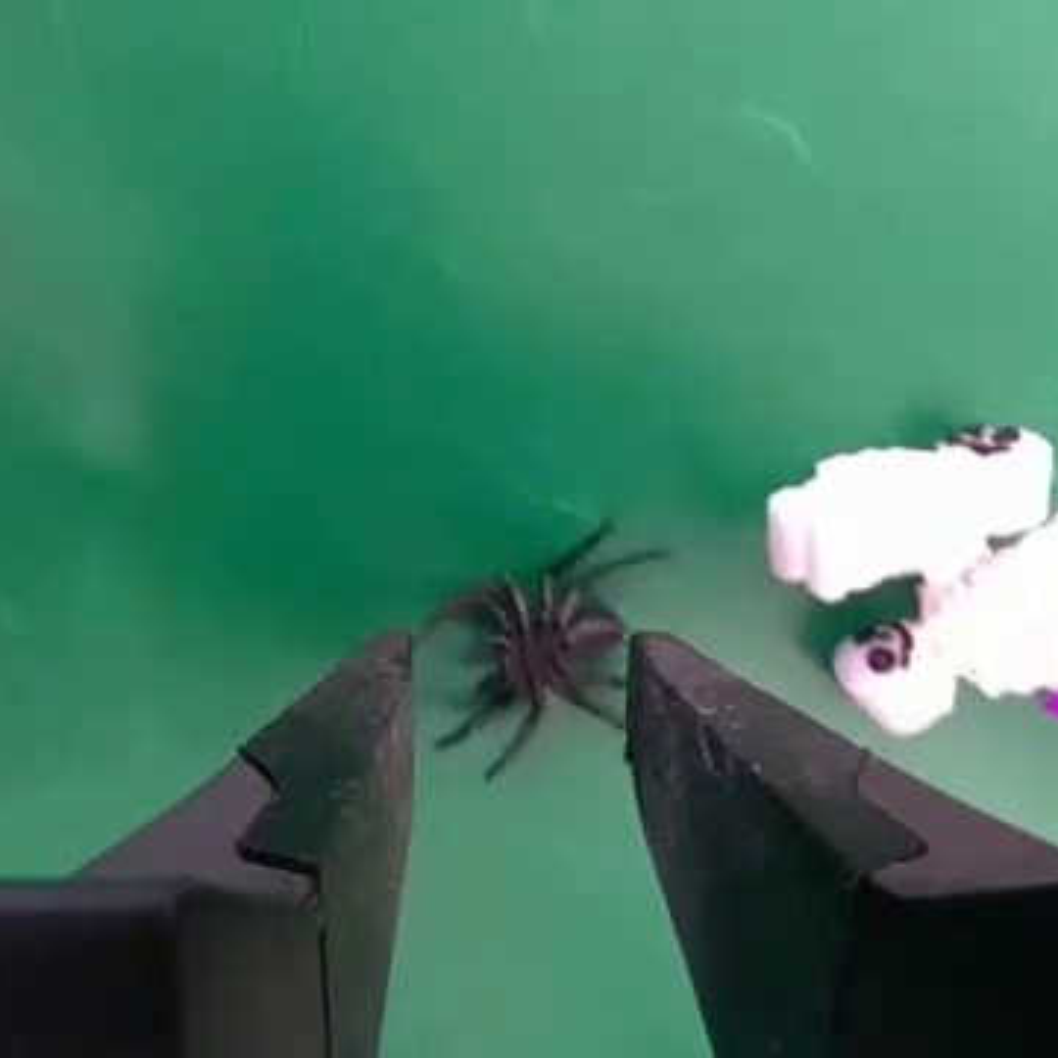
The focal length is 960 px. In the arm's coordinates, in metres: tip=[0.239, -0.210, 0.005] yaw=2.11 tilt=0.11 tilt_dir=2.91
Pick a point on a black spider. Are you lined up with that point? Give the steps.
Black spider: at (533, 636)
Going straight down, the gripper lands at: (531, 645)
Offset right in the image ≈ 0.000 m
Offset up in the image ≈ 0.002 m
Image right, in the arm's axes = (cos(yaw), sin(yaw)) = (cos(2.11), sin(2.11)) = (-0.513, 0.858)
Image up, in the arm's axes = (-sin(yaw), cos(yaw)) = (-0.858, -0.513)
Move = offset right × image right + offset up × image up = 0.000 × (-0.513, 0.858) + 0.002 × (-0.858, -0.513) = (-0.002, -0.001) m
Goal = tip + move = (0.239, -0.210) + (-0.002, -0.001) = (0.237, -0.211) m
Length of the move = √((-0.002)² + (-0.001)²) = 0.002 m
Lined up (within 0.02 m)? 0.002 < 0.02, so yes
